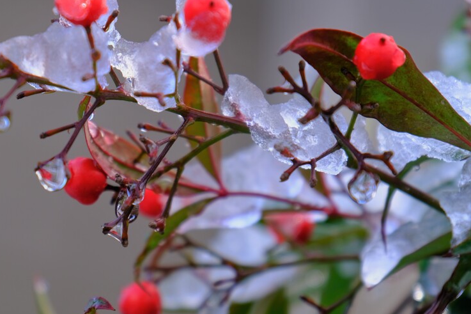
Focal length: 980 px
Q: Please report the distance between the lens and the red-tinged leaf at (204, 103). Give it in centimeters.
A: 16.7
Q: depth check: the ice chunk at (283, 126) beyond pixel (257, 167)? Yes or no?
A: No
Q: Give the depth of pixel (463, 230) relative to the camera. Give it in centimeters.
A: 13.9
Q: whether pixel (193, 276) is farther from the viewer than pixel (430, 96)
Yes or no?
A: Yes
